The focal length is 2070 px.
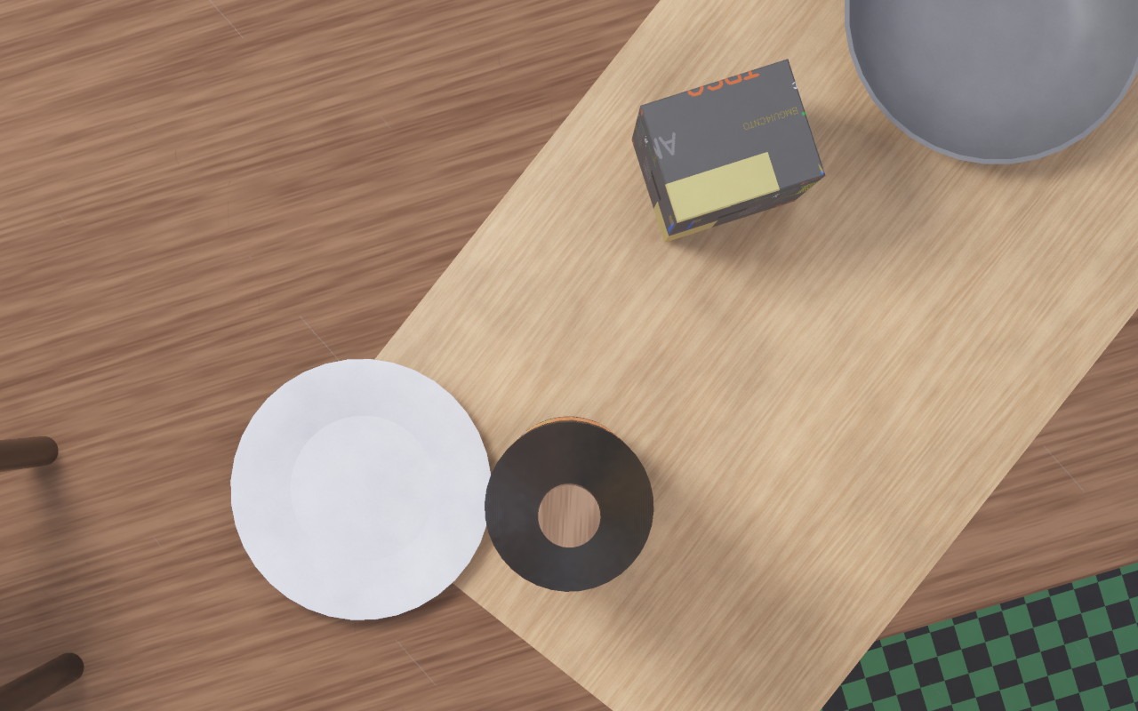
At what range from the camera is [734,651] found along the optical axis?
130.6 centimetres

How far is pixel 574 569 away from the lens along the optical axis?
1049 mm

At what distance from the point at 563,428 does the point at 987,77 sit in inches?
16.39

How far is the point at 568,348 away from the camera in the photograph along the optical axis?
1.31m

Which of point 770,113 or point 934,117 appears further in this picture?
point 934,117

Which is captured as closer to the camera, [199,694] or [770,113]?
[770,113]

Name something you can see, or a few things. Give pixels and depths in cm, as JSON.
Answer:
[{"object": "plate", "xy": [360, 489], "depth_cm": 130.4}, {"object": "bottle", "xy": [569, 505], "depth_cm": 99.7}]

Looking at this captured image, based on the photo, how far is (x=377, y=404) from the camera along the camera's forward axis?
4.267 ft

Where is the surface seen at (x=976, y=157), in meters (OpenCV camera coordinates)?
(0.249, -0.121, 1.268)

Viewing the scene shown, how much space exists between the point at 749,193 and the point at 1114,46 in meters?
0.29

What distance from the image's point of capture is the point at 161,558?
130.8cm

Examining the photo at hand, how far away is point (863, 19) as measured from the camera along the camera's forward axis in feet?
4.23

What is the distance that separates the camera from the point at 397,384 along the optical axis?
1.29m

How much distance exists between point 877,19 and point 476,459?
37.2 centimetres

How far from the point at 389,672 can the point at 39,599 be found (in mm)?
226

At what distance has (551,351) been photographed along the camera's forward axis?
1.31 meters

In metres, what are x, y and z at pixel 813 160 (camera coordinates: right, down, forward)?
(0.136, -0.108, 1.151)
